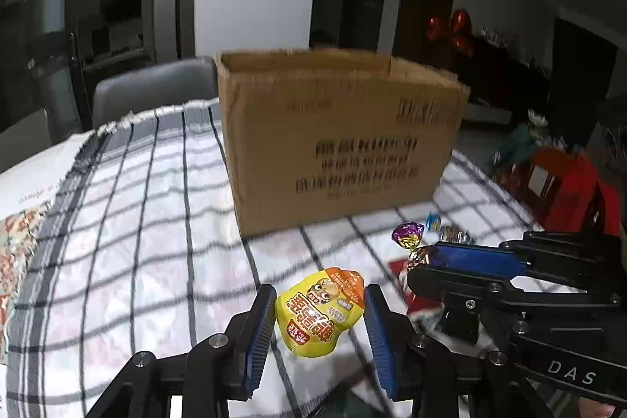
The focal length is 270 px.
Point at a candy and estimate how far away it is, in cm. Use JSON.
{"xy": [407, 235], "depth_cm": 26.5}
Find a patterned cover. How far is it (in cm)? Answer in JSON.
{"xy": [143, 261], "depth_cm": 21.5}
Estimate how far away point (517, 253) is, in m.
0.117
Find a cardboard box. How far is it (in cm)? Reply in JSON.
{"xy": [328, 134], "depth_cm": 19.5}
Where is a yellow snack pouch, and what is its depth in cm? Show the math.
Location: (323, 305)
Edge pixels: (303, 279), (340, 335)
Apparent size = √((340 − 303)² + (335 − 279)²) = 67 px
True size ≈ 3.0 cm
Distance from the camera = focal length × true size ÷ apparent size = 270 × 3.0 ÷ 67 = 12.1 cm
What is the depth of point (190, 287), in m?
0.202
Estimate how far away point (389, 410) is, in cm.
14.4
